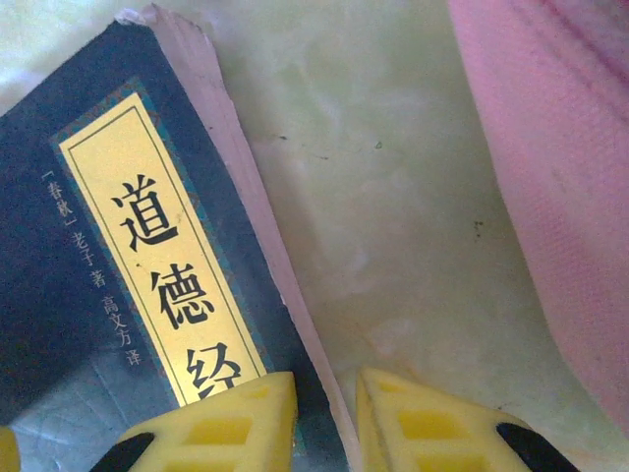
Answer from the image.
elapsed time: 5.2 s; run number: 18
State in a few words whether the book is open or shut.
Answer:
Shut, lying flat.
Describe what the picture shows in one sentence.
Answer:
A dark blue book with a yellow title panel of Chinese characters lies on a pale, marbled surface beside pink fabric, with yellow gripper jaws at the bottom edge.
What distance separates pixel x=351, y=345 from the camera? Use mm. Just the number.
Answer:
97
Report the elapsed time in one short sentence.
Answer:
The elapsed time is 5.2 s.
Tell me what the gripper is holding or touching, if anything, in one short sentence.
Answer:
The gripper's jaws are apart with nothing held between them, though one jaw overlaps the book in view and may be touching it.
How long would a straight line from pixel x=245, y=206 to the book at x=109, y=266 be? Use mm. Just the number.
Answer:
43
Do you think the book at x=109, y=266 or pixel x=572, y=81 is closer to the camera?
Answer:
pixel x=572, y=81
